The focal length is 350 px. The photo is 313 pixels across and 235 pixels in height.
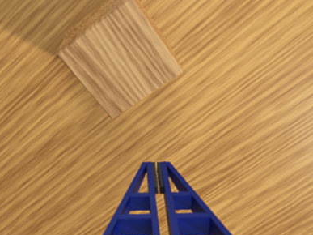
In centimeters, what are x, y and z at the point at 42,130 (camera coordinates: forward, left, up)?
(30.4, 10.0, -1.2)

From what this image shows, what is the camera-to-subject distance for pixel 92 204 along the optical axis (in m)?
0.347

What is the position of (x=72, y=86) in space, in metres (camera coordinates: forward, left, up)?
(0.288, 0.069, 0.026)

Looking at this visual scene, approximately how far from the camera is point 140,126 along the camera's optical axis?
1.023 ft

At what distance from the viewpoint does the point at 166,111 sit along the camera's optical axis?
30.8cm

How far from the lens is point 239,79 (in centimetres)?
30.2

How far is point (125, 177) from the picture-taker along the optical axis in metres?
0.336

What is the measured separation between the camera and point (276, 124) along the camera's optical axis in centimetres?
32.6

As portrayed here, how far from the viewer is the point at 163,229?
0.371m

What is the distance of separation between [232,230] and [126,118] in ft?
0.574

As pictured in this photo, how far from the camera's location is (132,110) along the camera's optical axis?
0.998 feet

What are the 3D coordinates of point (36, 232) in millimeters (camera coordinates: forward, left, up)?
(356, 123, -118)

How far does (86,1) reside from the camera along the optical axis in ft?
0.849
